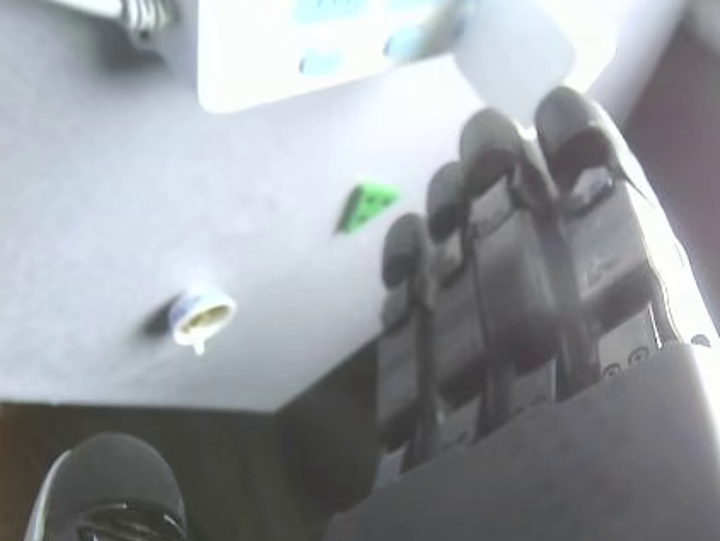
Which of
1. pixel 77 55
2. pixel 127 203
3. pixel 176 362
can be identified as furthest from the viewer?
pixel 176 362

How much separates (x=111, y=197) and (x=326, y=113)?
0.12 meters

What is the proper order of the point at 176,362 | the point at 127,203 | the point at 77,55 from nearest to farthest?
1. the point at 77,55
2. the point at 127,203
3. the point at 176,362

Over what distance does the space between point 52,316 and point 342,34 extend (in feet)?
0.69

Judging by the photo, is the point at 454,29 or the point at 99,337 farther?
the point at 99,337

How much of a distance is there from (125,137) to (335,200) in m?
0.17

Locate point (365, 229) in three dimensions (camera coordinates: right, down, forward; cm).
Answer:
(0.6, -3.3, 47.9)

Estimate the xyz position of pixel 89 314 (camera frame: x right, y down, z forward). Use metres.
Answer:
(-0.148, 0.026, 0.338)

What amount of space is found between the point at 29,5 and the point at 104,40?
26mm

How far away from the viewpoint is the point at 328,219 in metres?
0.42

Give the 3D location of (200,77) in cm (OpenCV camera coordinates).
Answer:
(-5.2, -6.3, 20.9)

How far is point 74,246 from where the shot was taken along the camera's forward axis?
0.947 ft

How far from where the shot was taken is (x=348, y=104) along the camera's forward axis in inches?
13.01

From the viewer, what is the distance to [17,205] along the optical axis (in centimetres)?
25.1

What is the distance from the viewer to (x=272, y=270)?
0.43 m

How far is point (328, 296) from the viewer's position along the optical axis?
21.63 inches

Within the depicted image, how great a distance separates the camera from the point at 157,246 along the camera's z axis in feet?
1.08

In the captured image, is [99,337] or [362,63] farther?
[99,337]

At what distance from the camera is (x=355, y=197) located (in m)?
0.42

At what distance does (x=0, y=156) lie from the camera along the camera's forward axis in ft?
0.75

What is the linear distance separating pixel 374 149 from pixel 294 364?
34.0 cm

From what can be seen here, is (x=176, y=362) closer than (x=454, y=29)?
No

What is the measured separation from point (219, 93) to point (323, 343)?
1.514 ft
